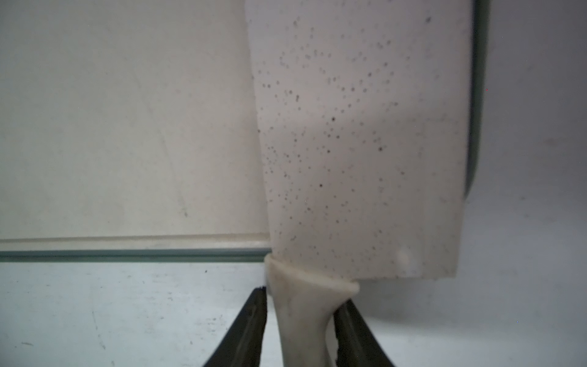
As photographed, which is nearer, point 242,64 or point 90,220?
point 242,64

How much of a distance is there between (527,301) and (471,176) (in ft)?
0.19

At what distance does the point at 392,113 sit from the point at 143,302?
0.501ft

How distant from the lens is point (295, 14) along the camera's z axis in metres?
0.06

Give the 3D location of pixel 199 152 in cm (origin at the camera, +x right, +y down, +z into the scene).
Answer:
(-4.0, -1.2, 8.8)

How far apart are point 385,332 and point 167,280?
11.3 centimetres

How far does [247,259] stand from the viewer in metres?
0.10

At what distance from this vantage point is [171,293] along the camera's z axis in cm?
11.1

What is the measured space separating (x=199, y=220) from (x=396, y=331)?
0.341ft

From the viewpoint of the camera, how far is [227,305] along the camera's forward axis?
107mm

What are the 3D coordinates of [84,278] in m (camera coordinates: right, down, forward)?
(-0.121, 0.052, 0.118)

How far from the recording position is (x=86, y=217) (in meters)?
0.10

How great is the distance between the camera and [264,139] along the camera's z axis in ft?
0.24

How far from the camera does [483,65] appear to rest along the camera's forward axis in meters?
0.07

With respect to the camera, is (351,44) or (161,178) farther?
(161,178)

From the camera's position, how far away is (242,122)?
0.08 meters

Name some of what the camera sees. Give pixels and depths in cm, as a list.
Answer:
- cream knife [359,142]: 7.0 cm
